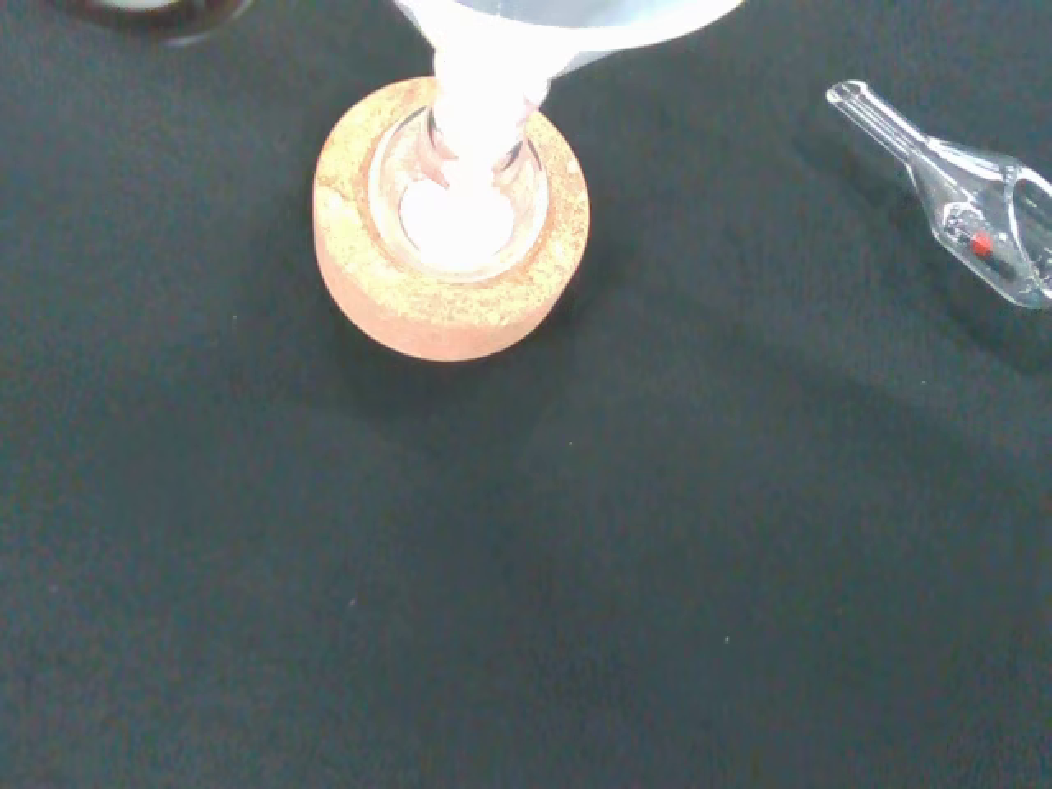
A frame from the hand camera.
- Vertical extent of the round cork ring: 3.1 cm
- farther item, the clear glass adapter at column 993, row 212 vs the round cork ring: the clear glass adapter
